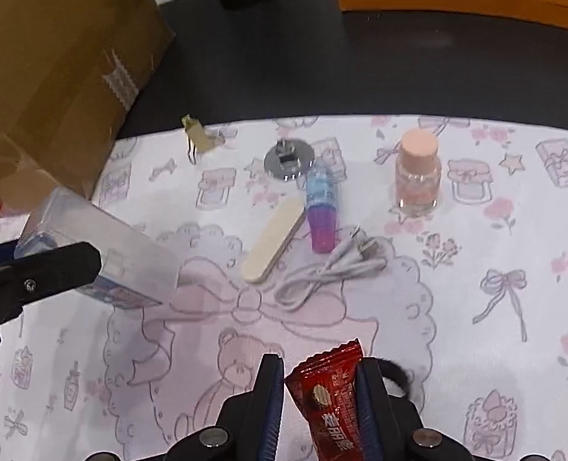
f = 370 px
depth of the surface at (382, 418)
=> 7.7 centimetres
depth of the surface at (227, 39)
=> 39.5 centimetres
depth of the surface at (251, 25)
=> 39.8 centimetres
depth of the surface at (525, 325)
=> 17.8 centimetres
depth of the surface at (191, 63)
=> 39.0 centimetres
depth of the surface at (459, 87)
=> 27.2 centimetres
